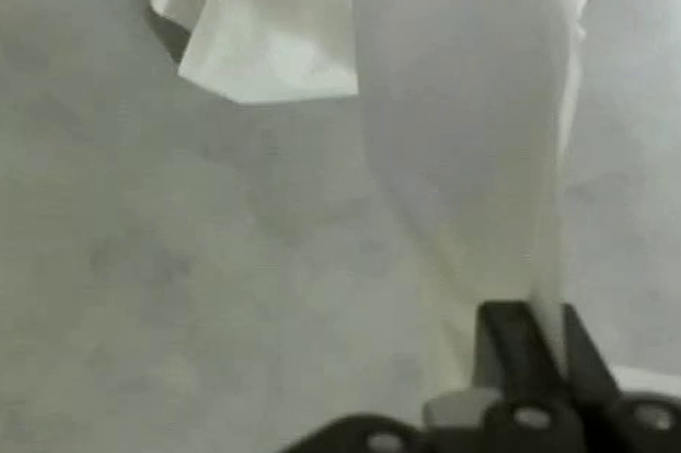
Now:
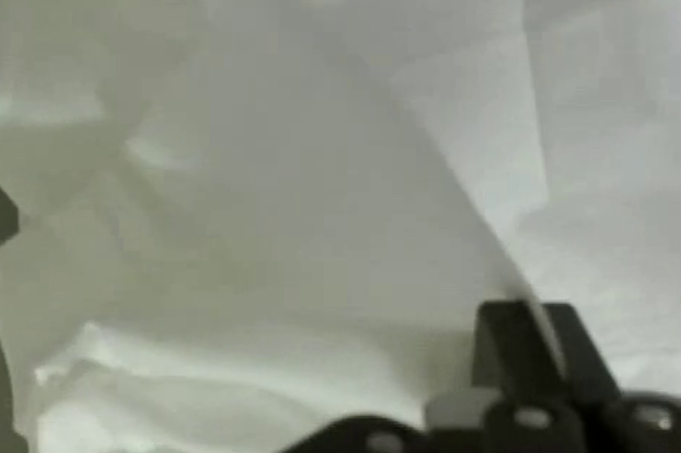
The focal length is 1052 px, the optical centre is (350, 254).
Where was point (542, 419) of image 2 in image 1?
on the gripper
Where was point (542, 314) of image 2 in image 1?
on the gripper
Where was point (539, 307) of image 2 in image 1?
on the gripper
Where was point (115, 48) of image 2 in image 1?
out of view
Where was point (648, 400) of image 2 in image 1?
on the gripper
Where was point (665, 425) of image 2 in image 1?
on the gripper
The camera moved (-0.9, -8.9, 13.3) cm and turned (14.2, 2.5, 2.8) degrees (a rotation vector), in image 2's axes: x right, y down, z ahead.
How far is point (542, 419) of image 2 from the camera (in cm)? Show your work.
Match in image 1: it moves with the camera, so can't triangulate
Depth ≈ 12.6 cm
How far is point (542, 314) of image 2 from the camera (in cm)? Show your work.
Match in image 1: it moves with the camera, so can't triangulate
Depth ≈ 15.9 cm
